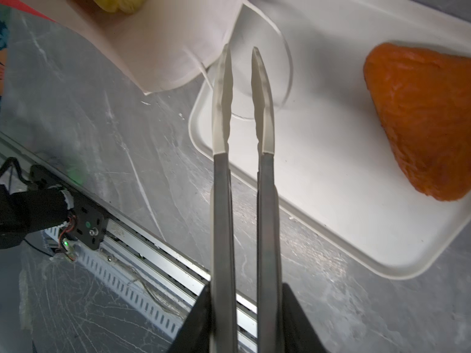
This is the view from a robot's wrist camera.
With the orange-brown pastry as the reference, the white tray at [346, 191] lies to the left in the picture.
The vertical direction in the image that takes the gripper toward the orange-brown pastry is up.
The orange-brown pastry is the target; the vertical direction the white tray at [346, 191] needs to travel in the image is up.
